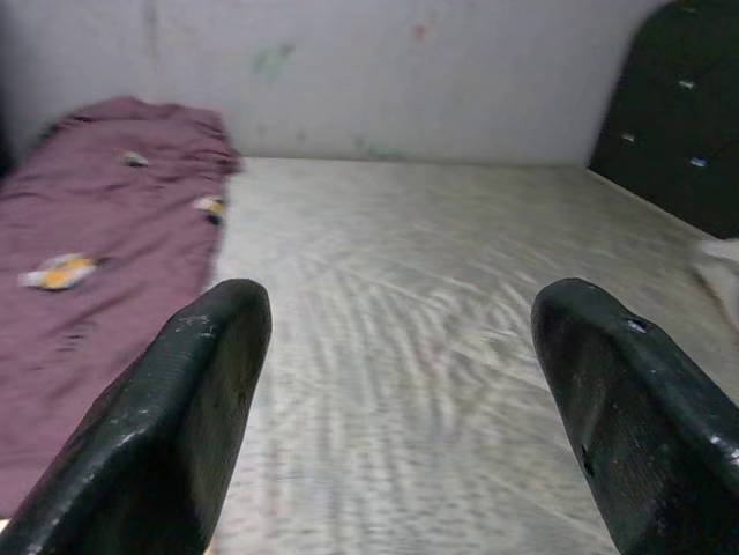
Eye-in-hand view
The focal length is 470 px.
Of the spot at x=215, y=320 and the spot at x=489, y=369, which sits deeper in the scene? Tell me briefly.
The spot at x=489, y=369 sits farther back.
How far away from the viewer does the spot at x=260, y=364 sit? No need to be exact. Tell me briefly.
Around 10 centimeters.
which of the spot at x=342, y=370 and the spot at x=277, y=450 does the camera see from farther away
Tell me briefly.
I think the spot at x=342, y=370.
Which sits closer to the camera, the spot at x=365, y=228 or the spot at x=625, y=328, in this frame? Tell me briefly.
Going with the spot at x=625, y=328.
